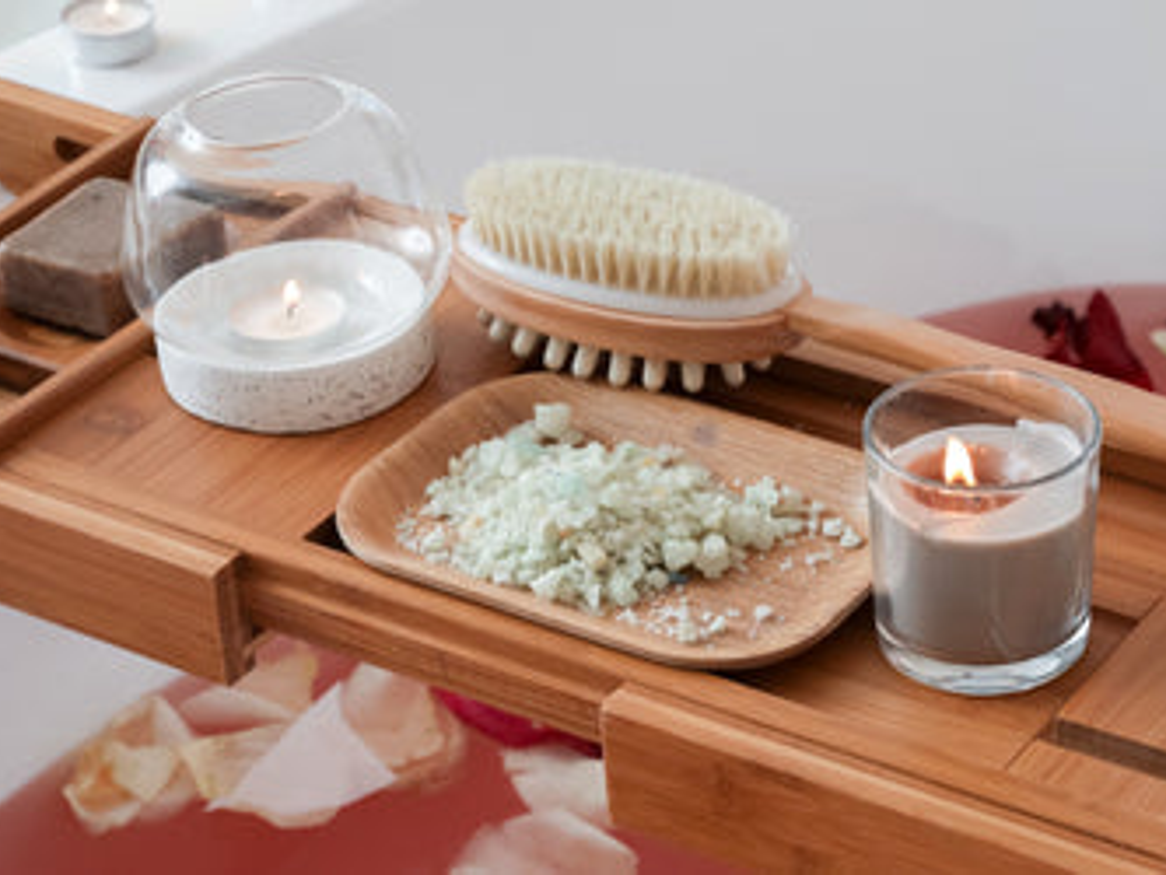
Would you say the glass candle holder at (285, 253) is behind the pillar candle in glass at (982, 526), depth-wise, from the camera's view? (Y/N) Y
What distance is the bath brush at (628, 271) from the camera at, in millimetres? The depth is 1266 mm.
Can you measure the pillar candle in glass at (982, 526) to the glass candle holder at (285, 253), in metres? Estimated: 0.332 m.
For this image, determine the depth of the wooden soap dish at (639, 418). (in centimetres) About 128.8 cm from the camera.
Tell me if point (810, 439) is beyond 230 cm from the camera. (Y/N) N
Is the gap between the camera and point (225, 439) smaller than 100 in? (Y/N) Y
